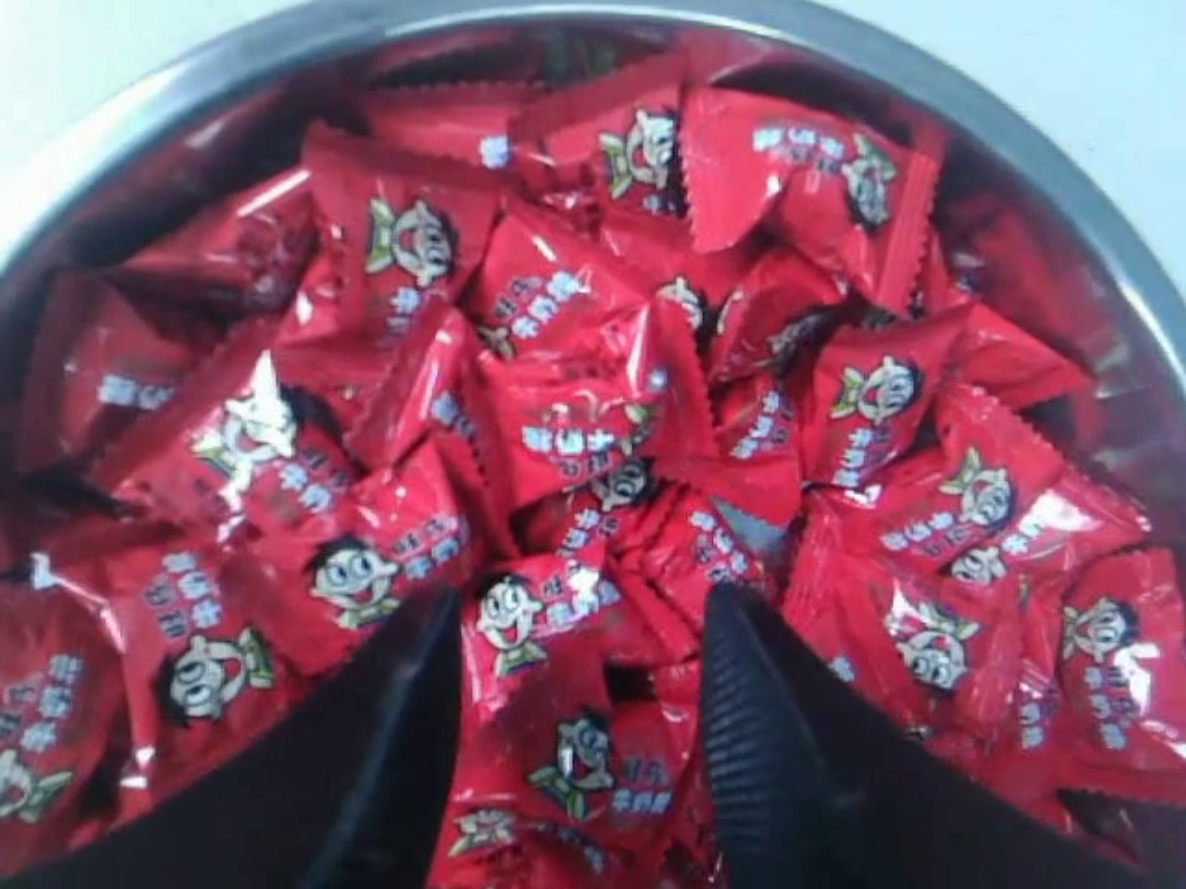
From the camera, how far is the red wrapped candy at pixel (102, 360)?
0.135 m.

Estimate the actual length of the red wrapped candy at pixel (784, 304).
0.023 m.

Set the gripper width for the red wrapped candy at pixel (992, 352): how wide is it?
0.013 m.

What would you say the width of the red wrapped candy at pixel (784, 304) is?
0.015 m.

